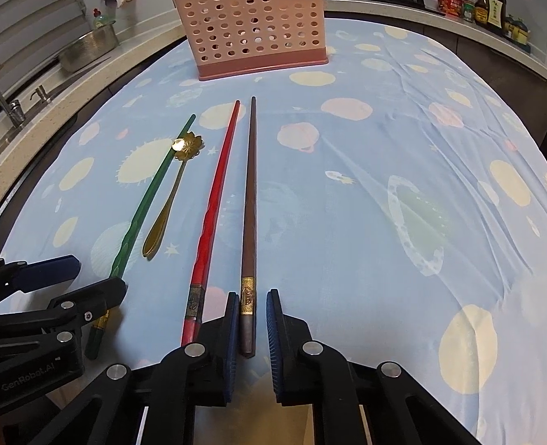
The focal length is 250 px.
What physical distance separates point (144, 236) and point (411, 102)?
0.28 m

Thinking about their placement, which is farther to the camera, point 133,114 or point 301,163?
point 133,114

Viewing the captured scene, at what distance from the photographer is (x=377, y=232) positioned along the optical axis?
5.47 inches

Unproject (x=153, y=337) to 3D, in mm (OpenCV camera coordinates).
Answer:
(-64, 61, 116)

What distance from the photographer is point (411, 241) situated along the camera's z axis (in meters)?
0.13

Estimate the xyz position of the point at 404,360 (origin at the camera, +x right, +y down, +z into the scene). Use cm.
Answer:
(6.3, 6.3, 9.6)

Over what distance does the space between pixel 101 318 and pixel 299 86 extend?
11.04 inches

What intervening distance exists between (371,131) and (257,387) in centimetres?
19.9

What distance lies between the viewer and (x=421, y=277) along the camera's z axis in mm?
119

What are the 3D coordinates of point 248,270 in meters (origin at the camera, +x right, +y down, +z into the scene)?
(-0.013, 0.025, 0.133)

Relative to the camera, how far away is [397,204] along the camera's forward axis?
0.15 metres

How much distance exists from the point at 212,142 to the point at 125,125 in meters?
0.15

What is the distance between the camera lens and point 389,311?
0.11m

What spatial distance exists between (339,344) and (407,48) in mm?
508

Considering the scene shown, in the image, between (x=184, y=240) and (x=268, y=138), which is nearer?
(x=184, y=240)

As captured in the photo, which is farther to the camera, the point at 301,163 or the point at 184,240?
the point at 301,163

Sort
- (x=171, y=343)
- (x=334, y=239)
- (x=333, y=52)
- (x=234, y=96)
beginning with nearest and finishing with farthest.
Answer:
(x=171, y=343), (x=334, y=239), (x=234, y=96), (x=333, y=52)

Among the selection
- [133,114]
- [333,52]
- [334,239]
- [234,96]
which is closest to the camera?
[334,239]

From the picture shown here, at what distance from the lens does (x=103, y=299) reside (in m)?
0.11

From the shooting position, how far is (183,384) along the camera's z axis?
0.189 feet

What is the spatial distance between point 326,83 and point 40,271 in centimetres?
32.0

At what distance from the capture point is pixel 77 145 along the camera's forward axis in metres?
0.27

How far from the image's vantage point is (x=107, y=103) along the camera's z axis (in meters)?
0.35
